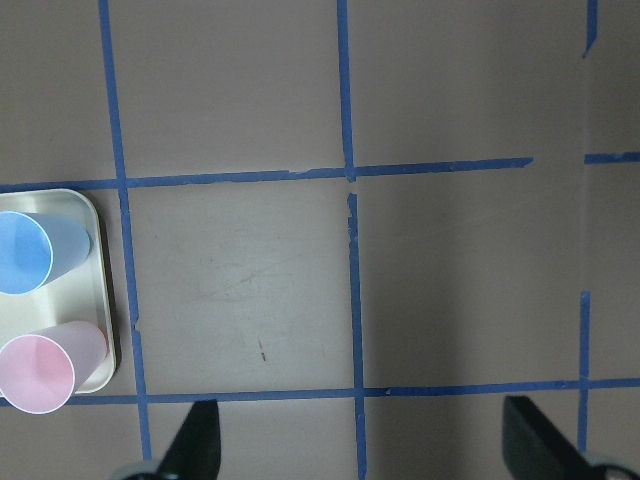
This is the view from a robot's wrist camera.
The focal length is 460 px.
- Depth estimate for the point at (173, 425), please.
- Its depth is about 51.6cm.
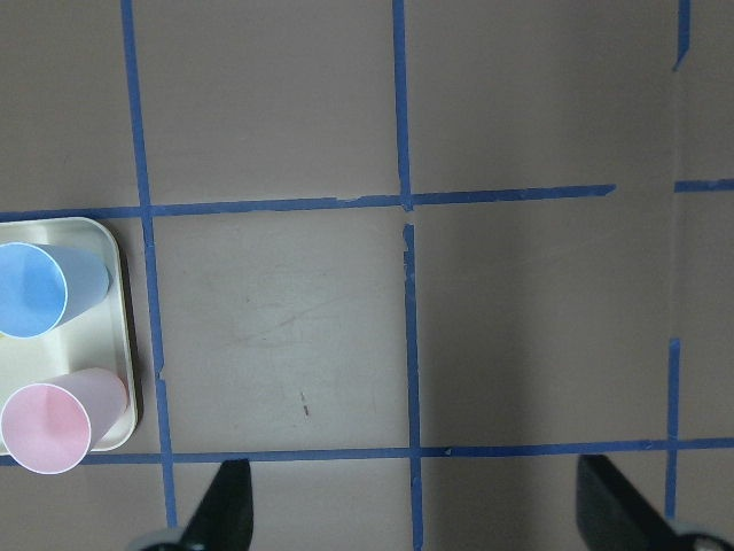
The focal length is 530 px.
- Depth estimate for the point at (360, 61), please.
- Its depth is about 46.5cm.
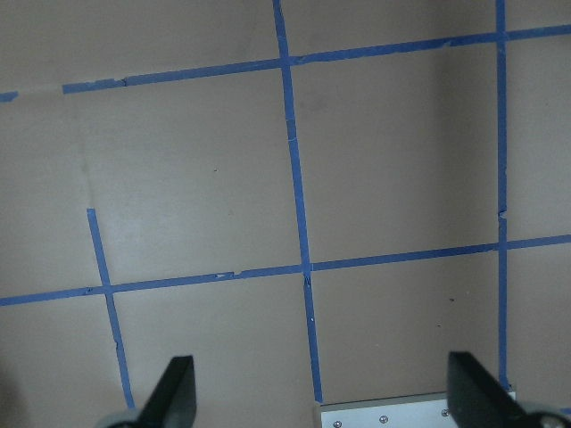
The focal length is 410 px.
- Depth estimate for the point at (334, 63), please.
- Its depth is about 45.4cm.
